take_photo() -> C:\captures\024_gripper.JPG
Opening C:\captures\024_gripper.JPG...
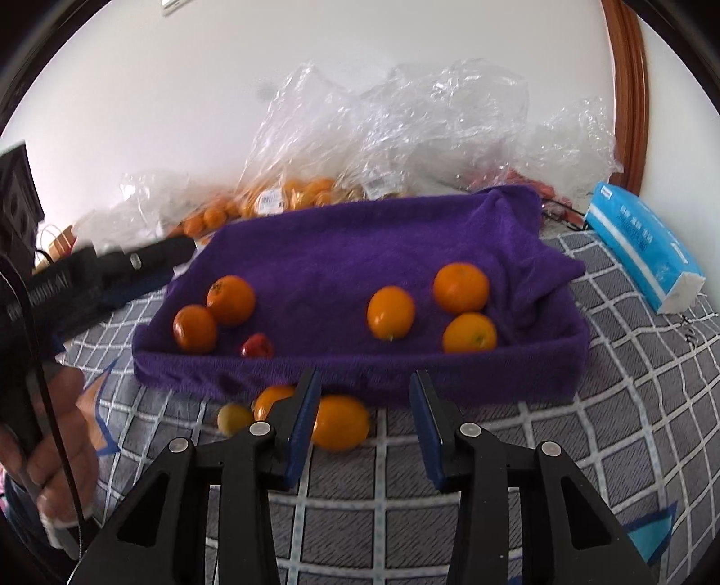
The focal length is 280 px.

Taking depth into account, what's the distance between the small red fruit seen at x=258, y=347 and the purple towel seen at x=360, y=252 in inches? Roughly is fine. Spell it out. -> Six inches.
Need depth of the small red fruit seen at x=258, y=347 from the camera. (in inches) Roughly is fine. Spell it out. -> Seven inches.
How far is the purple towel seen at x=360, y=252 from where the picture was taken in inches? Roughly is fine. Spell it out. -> Eleven inches.
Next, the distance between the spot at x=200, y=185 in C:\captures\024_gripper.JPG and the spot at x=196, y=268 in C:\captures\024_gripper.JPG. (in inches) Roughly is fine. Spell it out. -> Eight inches.
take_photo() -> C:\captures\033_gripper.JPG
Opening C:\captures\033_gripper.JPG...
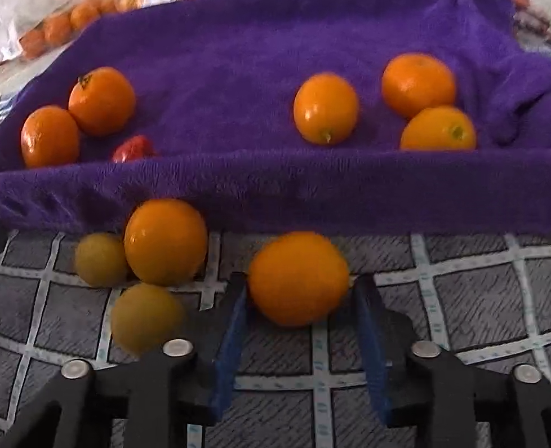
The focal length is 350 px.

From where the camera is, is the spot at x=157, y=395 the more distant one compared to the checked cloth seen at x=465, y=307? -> No.
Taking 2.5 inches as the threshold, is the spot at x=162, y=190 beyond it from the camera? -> Yes.
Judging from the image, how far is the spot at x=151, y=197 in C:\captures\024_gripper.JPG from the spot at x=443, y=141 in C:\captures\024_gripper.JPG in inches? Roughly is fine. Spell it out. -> Fifteen inches.
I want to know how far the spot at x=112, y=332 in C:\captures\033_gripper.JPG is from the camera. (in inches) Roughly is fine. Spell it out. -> Four inches.
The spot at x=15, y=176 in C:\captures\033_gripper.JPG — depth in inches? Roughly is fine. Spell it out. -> Five inches.
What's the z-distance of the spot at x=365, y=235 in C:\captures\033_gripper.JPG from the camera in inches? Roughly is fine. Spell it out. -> Six inches.
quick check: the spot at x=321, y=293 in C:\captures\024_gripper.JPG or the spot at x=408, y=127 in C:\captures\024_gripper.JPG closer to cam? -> The spot at x=321, y=293 in C:\captures\024_gripper.JPG.
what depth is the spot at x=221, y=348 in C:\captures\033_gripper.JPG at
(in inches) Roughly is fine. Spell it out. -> Three inches.
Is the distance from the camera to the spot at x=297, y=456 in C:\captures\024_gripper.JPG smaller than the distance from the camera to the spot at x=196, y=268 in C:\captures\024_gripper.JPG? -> Yes.
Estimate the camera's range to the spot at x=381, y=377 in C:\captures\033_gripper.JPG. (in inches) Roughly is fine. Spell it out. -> Three inches.
